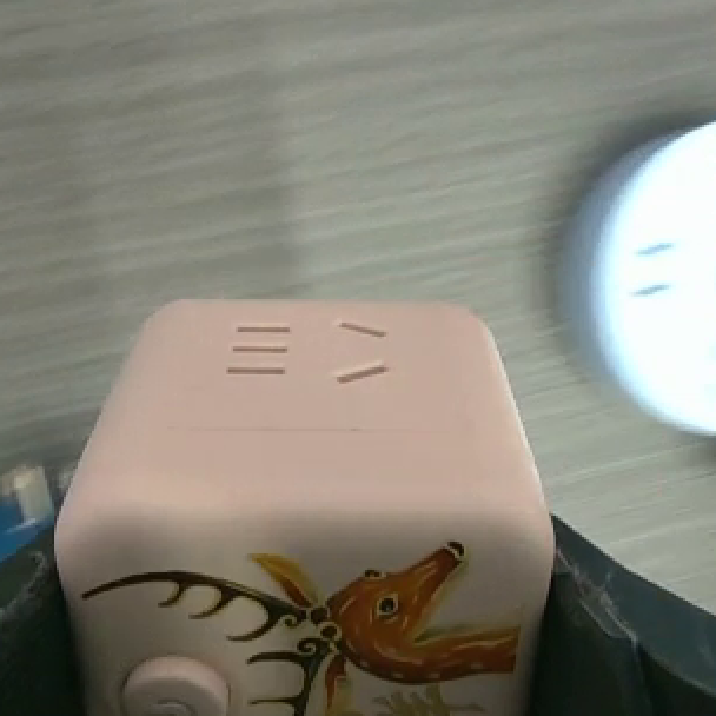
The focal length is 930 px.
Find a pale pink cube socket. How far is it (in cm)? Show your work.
Position in the image: (302, 535)
Edges: (60, 566), (549, 566)
Apparent size = 549 - 60 = 489 px
Actual size ~ 5.5 cm
Depth = focal length * actual size / apparent size = 930 * 5.5 / 489 = 10.5 cm
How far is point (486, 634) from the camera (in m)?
0.106
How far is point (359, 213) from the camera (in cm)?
29.4
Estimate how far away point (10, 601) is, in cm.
9.8
